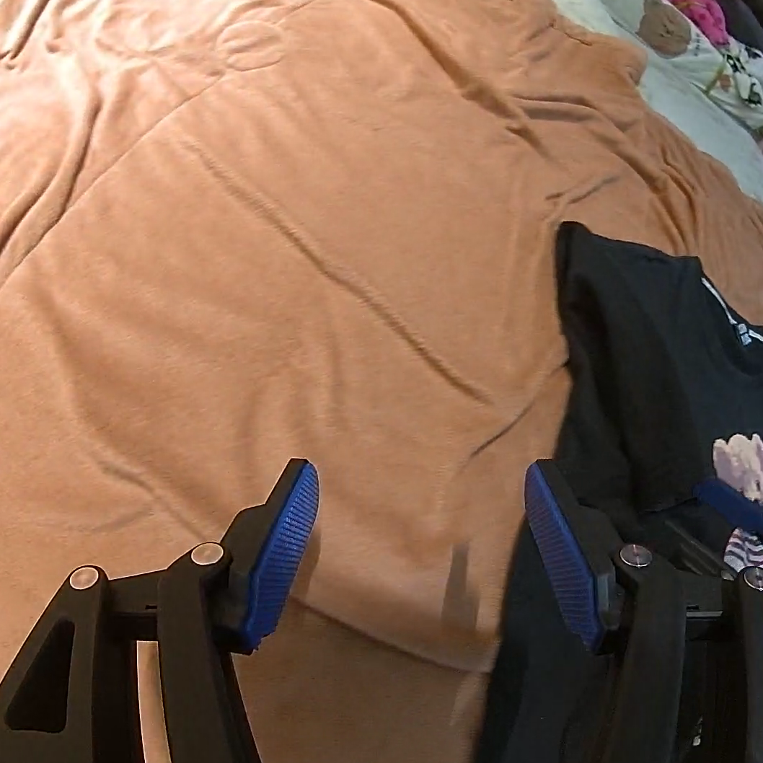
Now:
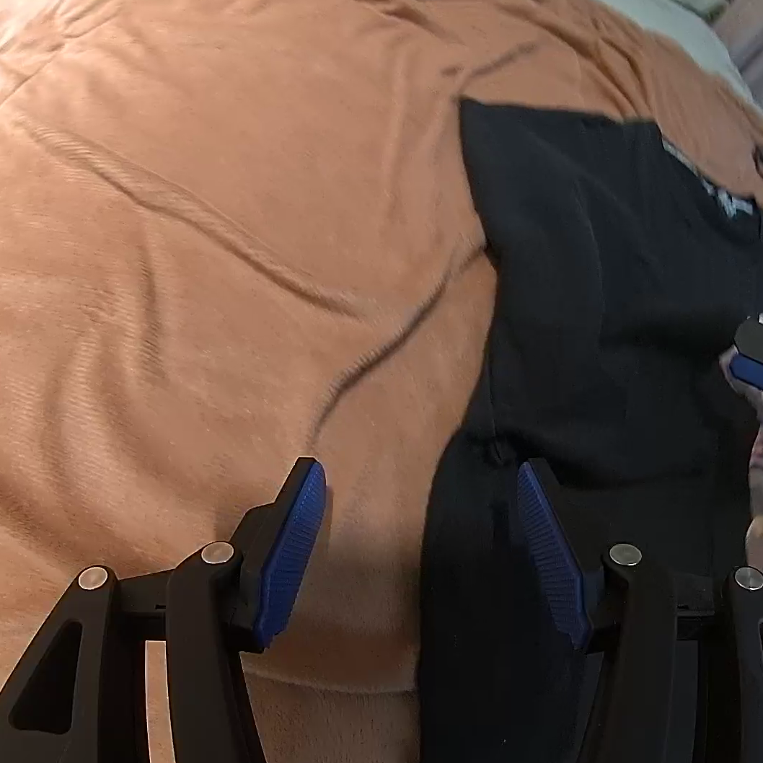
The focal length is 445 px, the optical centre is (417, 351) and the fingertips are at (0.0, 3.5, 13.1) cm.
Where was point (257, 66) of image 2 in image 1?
[406, 159]
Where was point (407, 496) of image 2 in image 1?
[503, 535]
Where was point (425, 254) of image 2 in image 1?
[528, 362]
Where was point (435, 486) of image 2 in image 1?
[520, 530]
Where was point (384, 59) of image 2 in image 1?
[505, 176]
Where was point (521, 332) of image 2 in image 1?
[584, 429]
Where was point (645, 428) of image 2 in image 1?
[658, 511]
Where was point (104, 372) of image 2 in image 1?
[296, 411]
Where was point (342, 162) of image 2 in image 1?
[474, 271]
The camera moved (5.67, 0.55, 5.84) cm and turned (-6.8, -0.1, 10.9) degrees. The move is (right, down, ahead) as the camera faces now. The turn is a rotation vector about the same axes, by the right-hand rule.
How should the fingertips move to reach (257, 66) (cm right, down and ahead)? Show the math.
Match in image 1: (406, 159)
Lens distortion: too large to triangulate
Depth: about 19.6 cm
Right of the camera: about -8.8 cm
Down from the camera: about -15.7 cm
From the fingertips = (right, down, depth) - fingertips = (-8.8, -15.7, 19.6) - (0.0, 3.5, 13.1) = (-8.8, -19.2, 6.5) cm
Between the fingers? no
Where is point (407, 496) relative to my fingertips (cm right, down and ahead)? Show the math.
Match in image 1: (503, 535)
Lens distortion: too large to triangulate
Depth: about 14.0 cm
Right of the camera = (x - centre x) * depth / focal length = (407 - 417) * 14.0 / 445 = -0.3 cm
Down from the camera = (y - centre y) * depth / focal length = (496 - 351) * 14.0 / 445 = 4.6 cm
From the fingertips = (right, down, depth) - fingertips = (-0.3, 4.6, 14.0) - (0.0, 3.5, 13.1) = (-0.3, 1.1, 0.9) cm
Between the fingers? maybe
